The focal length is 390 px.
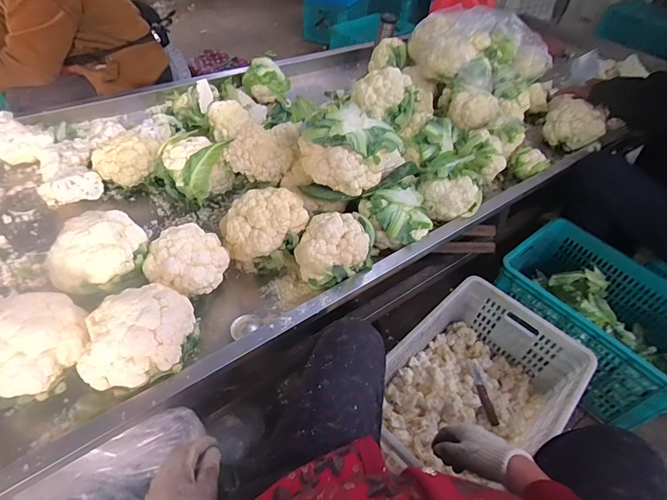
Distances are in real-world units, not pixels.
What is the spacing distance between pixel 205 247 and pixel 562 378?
3.250 ft

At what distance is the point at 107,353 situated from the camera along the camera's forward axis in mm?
590

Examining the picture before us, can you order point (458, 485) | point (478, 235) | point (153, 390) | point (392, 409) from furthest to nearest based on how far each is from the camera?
point (478, 235), point (392, 409), point (153, 390), point (458, 485)

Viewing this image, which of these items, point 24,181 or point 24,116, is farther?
point 24,116

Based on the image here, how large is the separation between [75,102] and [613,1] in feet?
8.587

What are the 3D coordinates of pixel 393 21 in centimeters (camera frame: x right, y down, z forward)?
(23.4, -89.1, 151.5)

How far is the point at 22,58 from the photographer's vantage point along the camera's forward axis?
1.104 metres

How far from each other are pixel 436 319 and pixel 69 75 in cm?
133.3

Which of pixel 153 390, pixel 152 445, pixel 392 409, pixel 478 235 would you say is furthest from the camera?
pixel 478 235

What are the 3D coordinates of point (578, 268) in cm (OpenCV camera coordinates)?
(81.1, 6.2, 128.8)

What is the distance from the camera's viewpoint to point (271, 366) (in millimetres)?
924

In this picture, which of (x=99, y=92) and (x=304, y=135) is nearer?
(x=304, y=135)

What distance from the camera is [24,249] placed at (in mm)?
864

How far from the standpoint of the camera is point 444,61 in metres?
1.287

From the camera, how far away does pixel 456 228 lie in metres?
0.987

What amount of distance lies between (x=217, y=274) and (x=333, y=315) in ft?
1.717

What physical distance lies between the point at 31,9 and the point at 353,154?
1.006m

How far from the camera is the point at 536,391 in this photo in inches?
44.84

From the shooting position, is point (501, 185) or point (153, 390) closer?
point (153, 390)

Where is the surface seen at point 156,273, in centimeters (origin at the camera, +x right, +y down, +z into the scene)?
(-33.4, 4.3, 73.5)

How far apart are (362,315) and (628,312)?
3.169 feet

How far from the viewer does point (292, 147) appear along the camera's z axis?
962 mm

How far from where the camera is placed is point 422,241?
898 mm
